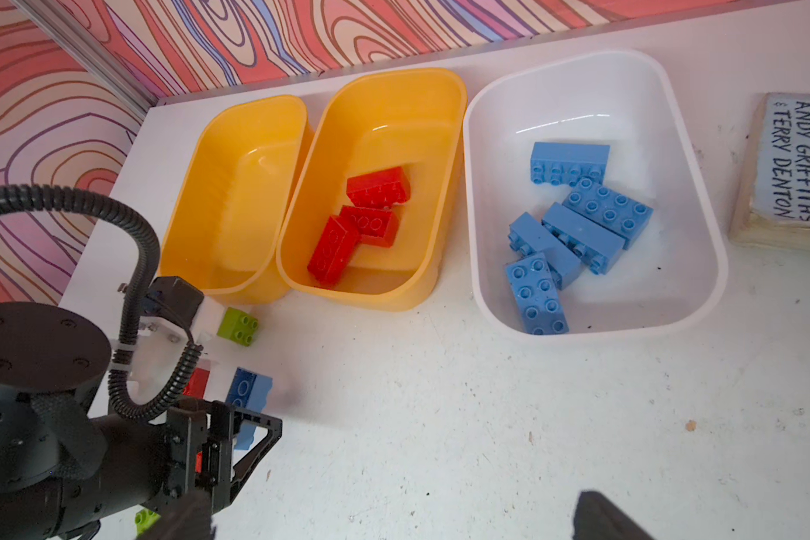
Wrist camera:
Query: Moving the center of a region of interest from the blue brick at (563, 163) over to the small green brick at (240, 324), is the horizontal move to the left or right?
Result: Left
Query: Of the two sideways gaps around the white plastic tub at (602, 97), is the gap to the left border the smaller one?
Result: No
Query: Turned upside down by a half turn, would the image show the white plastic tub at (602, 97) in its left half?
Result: Yes
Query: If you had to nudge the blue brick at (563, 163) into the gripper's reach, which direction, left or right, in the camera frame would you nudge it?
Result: Left
